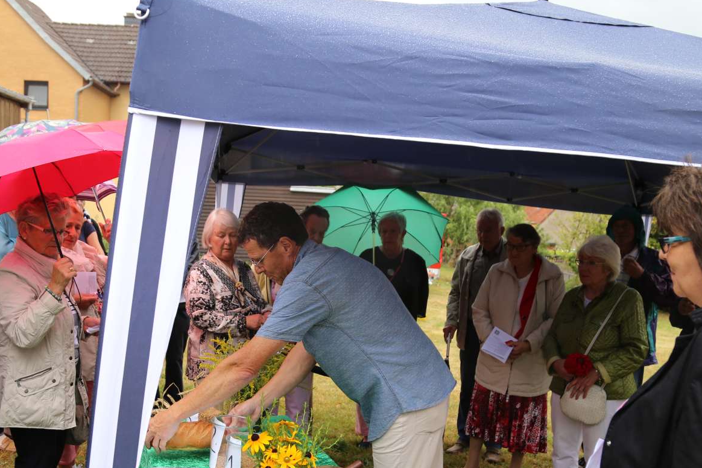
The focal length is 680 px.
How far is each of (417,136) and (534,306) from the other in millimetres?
2380

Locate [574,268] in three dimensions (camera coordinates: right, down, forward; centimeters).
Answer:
(518, 81, 1591)

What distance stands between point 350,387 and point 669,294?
2.60 metres

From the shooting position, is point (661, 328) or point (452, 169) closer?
point (452, 169)

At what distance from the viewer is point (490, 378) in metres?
4.30

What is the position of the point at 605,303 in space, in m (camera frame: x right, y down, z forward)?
(1.37, 0.38, 3.68)

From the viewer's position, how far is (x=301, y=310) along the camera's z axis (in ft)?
7.41

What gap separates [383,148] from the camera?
15.0 feet

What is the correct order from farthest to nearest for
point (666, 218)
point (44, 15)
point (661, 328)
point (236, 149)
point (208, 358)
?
1. point (44, 15)
2. point (661, 328)
3. point (236, 149)
4. point (208, 358)
5. point (666, 218)

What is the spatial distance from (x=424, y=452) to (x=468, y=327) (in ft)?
8.11

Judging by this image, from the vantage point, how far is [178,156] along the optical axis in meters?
2.12

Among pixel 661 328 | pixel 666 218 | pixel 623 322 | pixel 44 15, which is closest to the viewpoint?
pixel 666 218

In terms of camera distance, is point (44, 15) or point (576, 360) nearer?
point (576, 360)

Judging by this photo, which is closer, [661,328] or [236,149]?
[236,149]

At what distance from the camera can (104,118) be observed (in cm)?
1917

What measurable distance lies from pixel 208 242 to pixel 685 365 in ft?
10.2

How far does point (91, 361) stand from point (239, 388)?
5.28 feet

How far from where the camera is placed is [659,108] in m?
2.28

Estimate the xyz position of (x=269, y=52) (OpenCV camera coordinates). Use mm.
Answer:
(-254, -561, 2130)

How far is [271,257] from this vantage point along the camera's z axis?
2.47m

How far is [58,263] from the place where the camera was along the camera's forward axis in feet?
9.14

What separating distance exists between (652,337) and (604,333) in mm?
1371

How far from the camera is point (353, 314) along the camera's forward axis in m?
2.38
